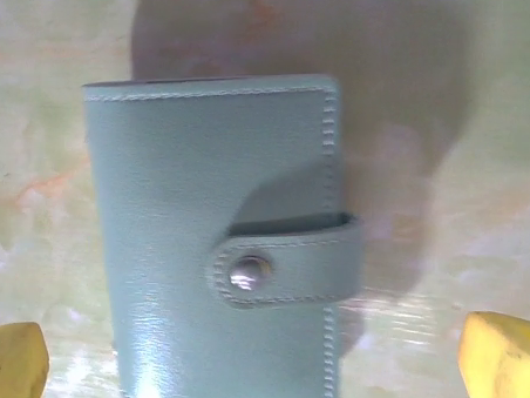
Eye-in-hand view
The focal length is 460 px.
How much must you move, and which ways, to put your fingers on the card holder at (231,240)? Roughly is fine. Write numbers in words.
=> left by one centimetre, up by zero centimetres, forward by three centimetres
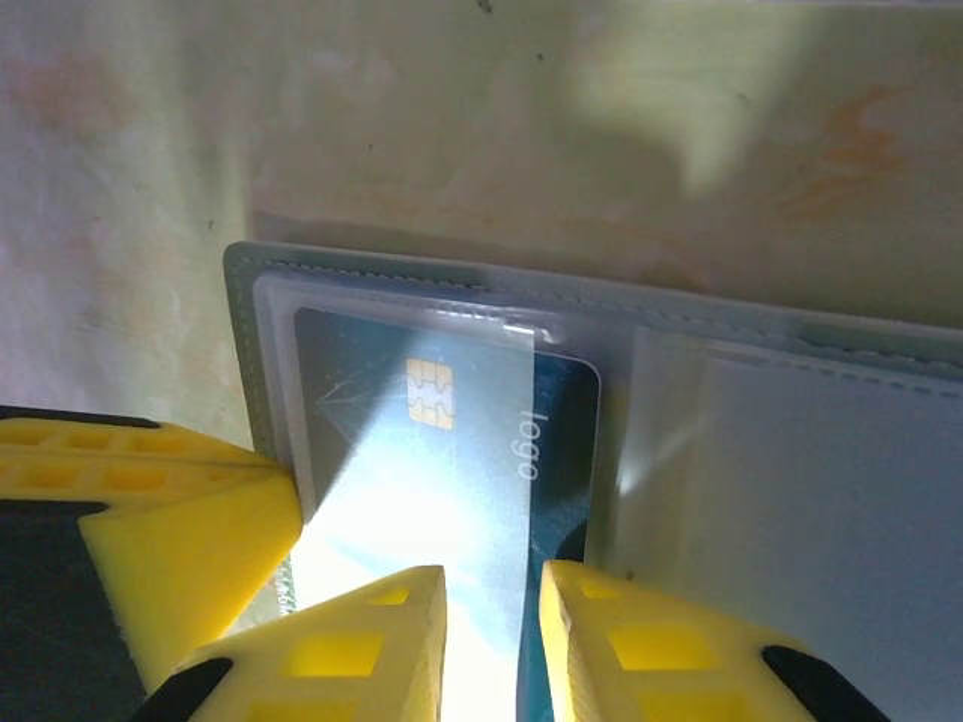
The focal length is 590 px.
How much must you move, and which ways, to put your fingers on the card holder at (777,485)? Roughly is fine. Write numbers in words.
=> right by three centimetres, up by three centimetres, back by one centimetre
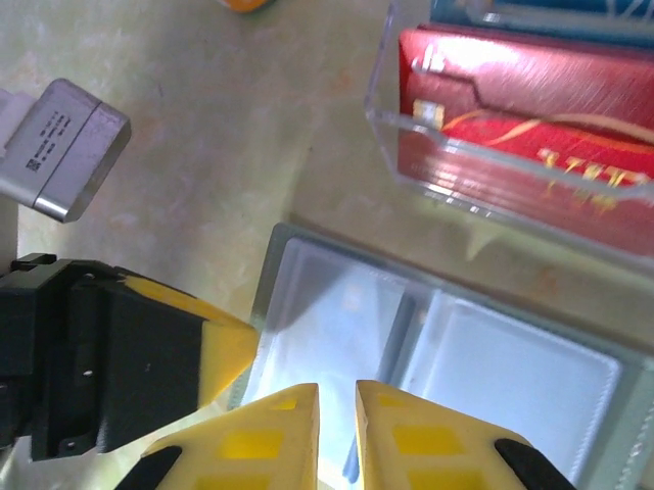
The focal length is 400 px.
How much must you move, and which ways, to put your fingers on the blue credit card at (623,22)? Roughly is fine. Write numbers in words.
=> right by seven centimetres, up by eight centimetres, forward by three centimetres
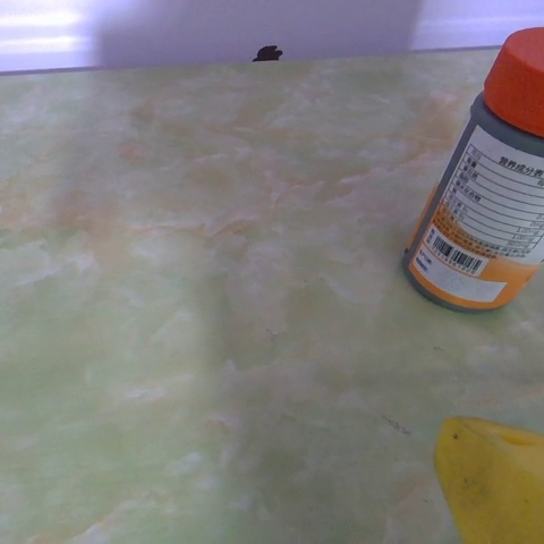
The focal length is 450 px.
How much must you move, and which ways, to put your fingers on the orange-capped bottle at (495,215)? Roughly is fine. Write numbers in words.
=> right by eleven centimetres, up by one centimetre, forward by nine centimetres
